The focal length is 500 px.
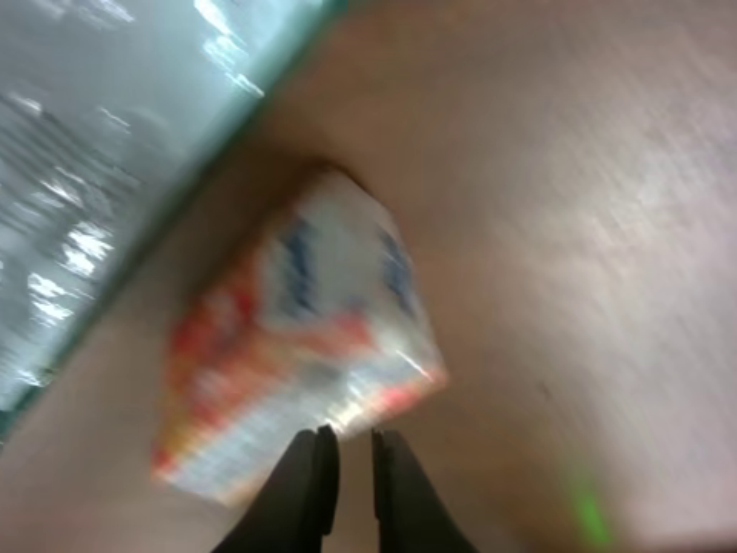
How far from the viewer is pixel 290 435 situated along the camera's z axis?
11.1cm

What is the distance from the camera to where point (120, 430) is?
0.617 ft

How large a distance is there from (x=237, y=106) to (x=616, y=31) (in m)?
0.083

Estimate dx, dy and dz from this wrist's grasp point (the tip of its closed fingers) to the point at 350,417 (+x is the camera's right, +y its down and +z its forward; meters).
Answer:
(0.001, -0.005, 0.011)

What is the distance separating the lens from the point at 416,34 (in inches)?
4.20

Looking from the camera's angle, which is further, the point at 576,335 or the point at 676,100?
the point at 576,335

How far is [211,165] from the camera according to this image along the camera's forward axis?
12.0cm

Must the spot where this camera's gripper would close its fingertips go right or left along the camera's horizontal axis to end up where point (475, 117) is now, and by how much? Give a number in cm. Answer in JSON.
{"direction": "right", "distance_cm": 3.0}

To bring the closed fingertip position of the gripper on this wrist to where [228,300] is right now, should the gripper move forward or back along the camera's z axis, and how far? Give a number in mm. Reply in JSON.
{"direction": "forward", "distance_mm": 31}

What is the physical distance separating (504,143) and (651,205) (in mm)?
47

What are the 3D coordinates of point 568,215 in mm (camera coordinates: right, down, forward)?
(54, -16, 138)

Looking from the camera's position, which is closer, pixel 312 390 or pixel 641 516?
pixel 312 390

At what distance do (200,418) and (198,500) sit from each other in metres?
0.136

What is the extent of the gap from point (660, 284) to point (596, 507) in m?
0.139

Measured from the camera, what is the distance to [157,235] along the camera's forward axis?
0.132 m

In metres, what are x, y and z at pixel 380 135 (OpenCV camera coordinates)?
(0.003, -0.034, 0.120)

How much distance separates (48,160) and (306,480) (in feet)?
0.290

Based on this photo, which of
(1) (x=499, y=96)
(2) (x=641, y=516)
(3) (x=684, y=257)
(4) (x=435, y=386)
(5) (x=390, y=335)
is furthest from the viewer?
(2) (x=641, y=516)

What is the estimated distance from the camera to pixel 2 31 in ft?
0.284

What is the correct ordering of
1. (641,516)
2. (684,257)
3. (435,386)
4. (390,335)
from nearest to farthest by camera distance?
1. (390,335)
2. (684,257)
3. (435,386)
4. (641,516)

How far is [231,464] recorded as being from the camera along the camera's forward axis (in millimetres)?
116

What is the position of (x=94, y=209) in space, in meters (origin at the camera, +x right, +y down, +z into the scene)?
(-0.065, -0.016, 0.115)

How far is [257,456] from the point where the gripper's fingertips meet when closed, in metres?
0.030

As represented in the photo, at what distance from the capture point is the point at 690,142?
0.415ft

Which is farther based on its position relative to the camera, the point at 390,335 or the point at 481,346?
the point at 481,346

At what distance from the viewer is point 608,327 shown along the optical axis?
0.545ft

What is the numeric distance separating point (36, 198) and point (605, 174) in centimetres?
14.0
